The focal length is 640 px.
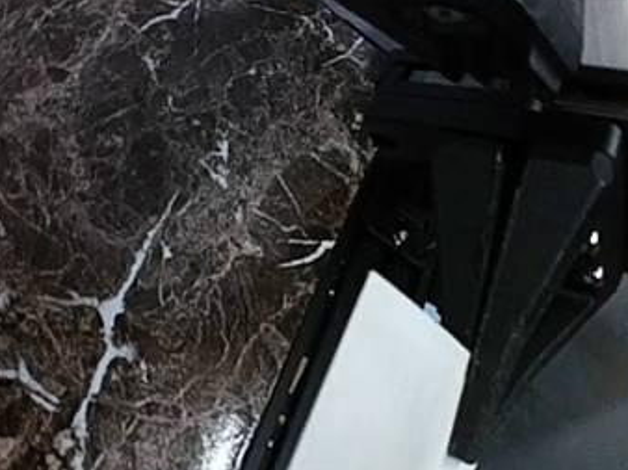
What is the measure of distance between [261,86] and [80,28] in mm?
158

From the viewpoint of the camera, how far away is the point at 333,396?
0.101m

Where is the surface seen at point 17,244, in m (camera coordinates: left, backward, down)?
(0.175, -0.350, 0.005)

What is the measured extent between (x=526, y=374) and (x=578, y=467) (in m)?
0.420

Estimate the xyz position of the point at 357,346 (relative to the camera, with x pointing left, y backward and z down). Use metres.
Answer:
(-0.007, -0.105, 0.018)

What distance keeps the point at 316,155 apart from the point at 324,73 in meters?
0.105

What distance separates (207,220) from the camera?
0.432 meters

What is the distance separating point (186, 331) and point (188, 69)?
0.220 metres

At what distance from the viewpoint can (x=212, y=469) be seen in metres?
0.348

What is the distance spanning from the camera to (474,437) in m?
0.145

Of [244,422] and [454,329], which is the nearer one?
[454,329]

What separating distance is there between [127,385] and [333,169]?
0.258m

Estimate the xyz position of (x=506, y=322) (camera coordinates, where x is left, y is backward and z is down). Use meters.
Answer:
(-0.044, -0.142, 0.020)

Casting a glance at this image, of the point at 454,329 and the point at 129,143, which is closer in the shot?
the point at 454,329

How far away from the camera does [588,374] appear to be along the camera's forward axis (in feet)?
1.882

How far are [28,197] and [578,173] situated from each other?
13.02 inches

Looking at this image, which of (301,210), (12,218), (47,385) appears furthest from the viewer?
(301,210)

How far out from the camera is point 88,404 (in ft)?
1.078

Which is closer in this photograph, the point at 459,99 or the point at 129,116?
the point at 459,99

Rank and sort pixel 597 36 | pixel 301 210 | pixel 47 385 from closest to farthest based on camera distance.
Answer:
1. pixel 597 36
2. pixel 47 385
3. pixel 301 210

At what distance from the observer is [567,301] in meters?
0.173

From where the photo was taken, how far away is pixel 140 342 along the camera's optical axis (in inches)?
14.32

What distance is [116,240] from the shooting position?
0.388 metres
